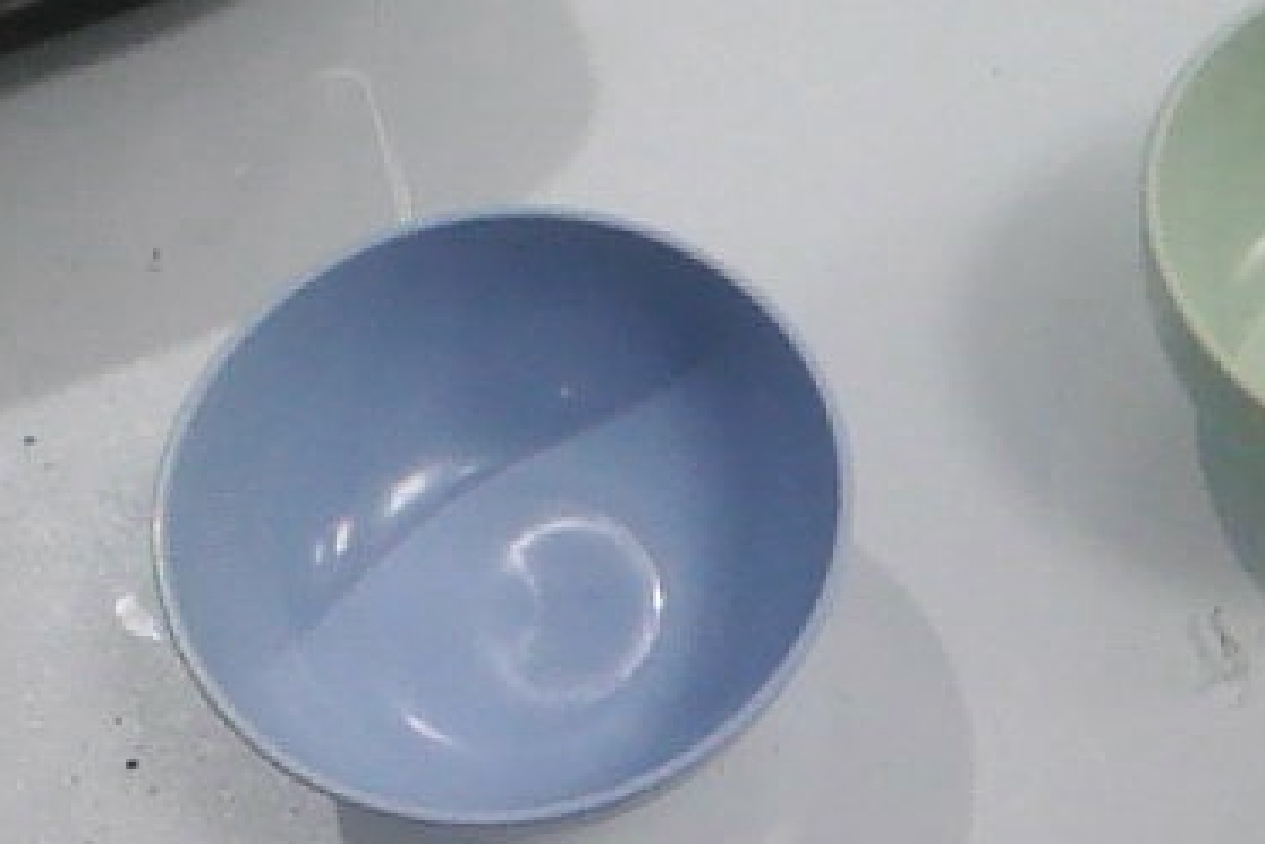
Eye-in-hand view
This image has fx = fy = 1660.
The blue bowl seen at x=501, y=505 less wide than 30 centimeters? (yes/no)
=> Yes
what is distance of the blue bowl seen at x=501, y=505 to the camera
I need it in centimeters. Tell me briefly.
=> 37.3 centimeters from the camera.
